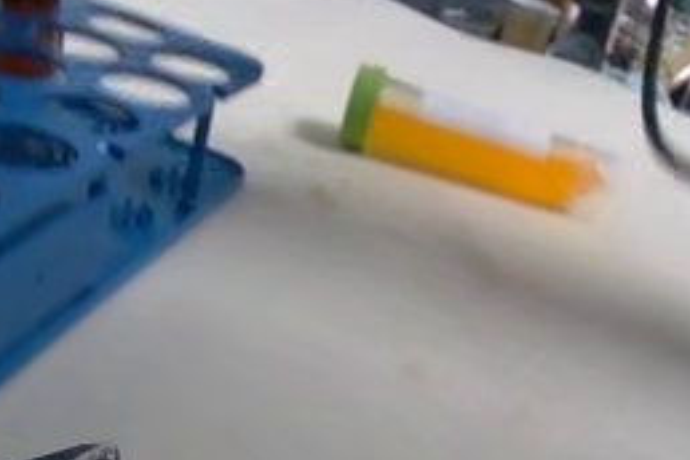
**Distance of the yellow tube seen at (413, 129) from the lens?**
Roughly 43.6 cm.

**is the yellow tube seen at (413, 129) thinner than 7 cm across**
yep

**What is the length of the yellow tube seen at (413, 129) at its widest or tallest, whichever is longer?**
It's 10.5 cm long.

